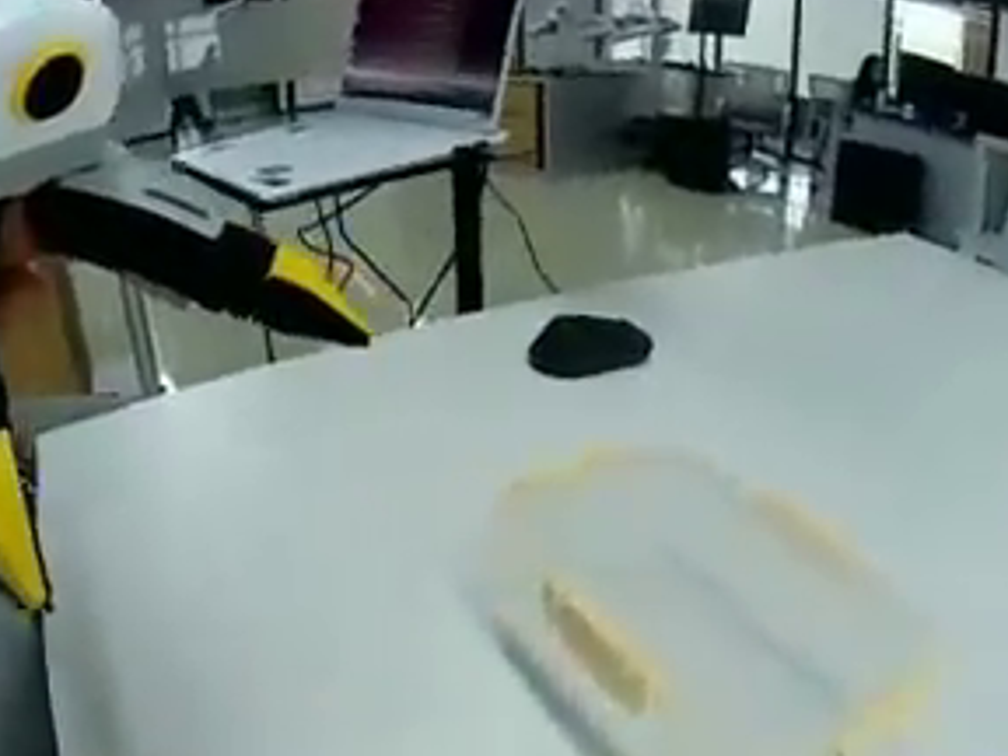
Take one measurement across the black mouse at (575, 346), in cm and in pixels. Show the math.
True size ≈ 9.7 cm
Edge pixels: (533, 346), (652, 346)
Apparent size = 652 - 533 = 119 px
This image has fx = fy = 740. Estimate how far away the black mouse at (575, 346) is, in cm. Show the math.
Depth = focal length * true size / apparent size = 740 * 9.7 / 119 = 60.3 cm
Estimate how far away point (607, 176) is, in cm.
494.9
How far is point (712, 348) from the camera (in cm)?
60.9
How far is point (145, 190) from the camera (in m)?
0.248
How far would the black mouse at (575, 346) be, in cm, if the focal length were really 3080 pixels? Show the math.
Depth = focal length * true size / apparent size = 3080 * 9.7 / 119 = 251.1 cm
